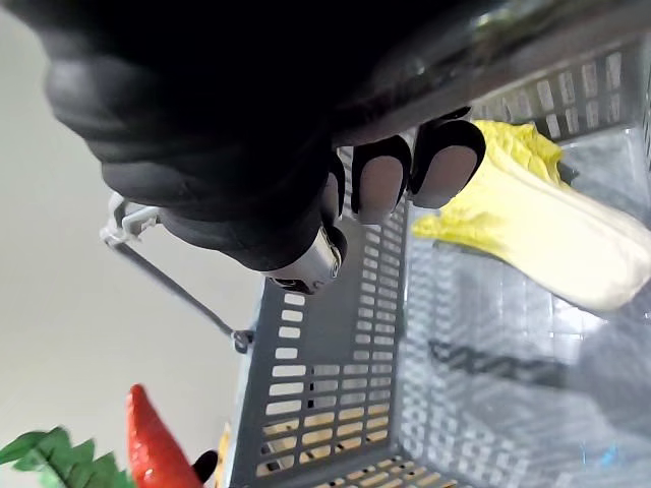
Operator: how much further back is pixel 390,172 compared to pixel 167,133
In centimeters, please. Number only.
Robot: 4.9
Operator: what depth is pixel 520,433 at
In centimeters, please. Number only.
Robot: 24.6
Operator: How far does pixel 354,179 sit from pixel 348,374 (centimeters)? Number only.
Robot: 22.8
Operator: Please compute the straight-line distance between pixel 390,172 and pixel 520,433. In centimeters, please. Number only.
Robot: 26.8
Operator: From where the camera stands, is pixel 348,374 or pixel 359,171 closer?
Robot: pixel 359,171
Operator: Give me the depth of pixel 354,179. In centimeters, please. Number only.
Robot: 10.4
Operator: Say how far pixel 167,133 is from pixel 359,171. In centimeters, please. Number only.
Robot: 6.4
